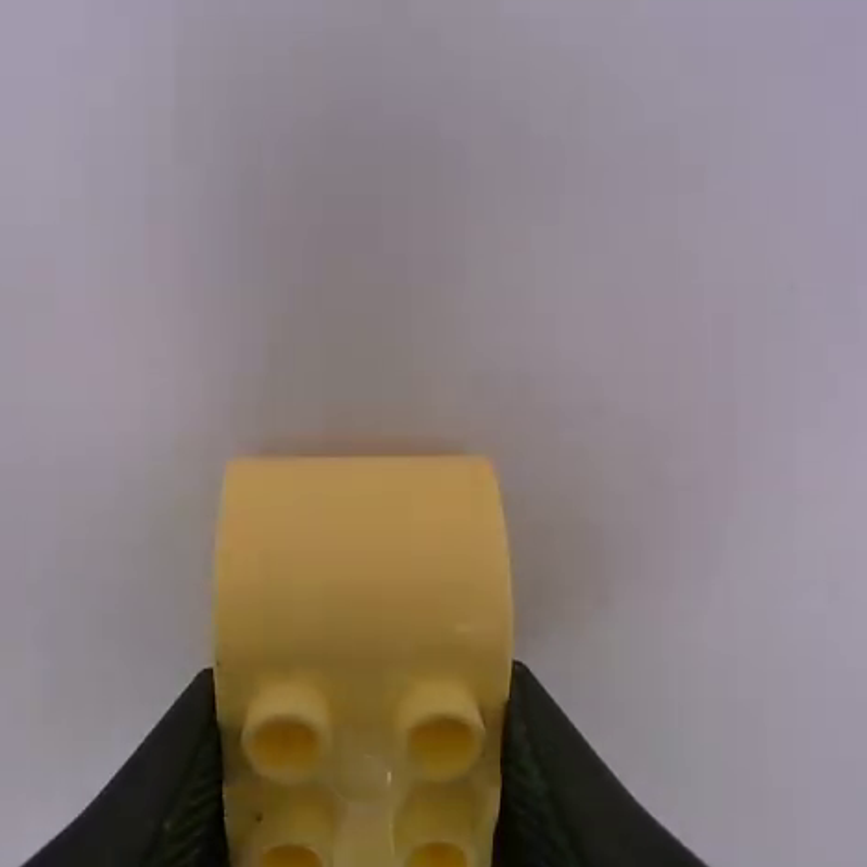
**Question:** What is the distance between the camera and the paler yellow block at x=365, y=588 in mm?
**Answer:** 76 millimeters.

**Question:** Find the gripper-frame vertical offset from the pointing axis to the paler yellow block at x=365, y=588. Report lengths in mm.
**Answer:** Up 26 millimeters.

